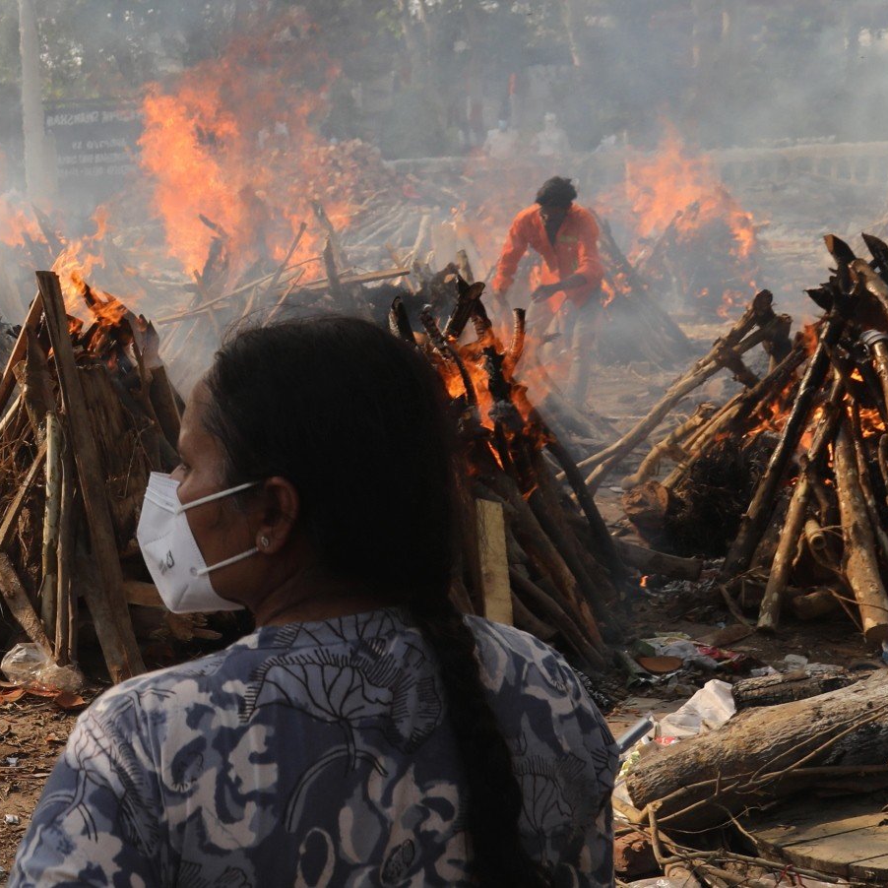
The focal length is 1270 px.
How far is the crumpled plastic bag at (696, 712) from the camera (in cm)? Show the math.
Edges: (662, 737), (730, 684)
Real size ≈ 30.9 cm
Size in pixels = sqrt((730 - 662)^2 + (737 - 684)^2) = 86 px
Depth = focal length * real size / size in pixels = 1270 * 30.9 / 86 = 456.3 cm
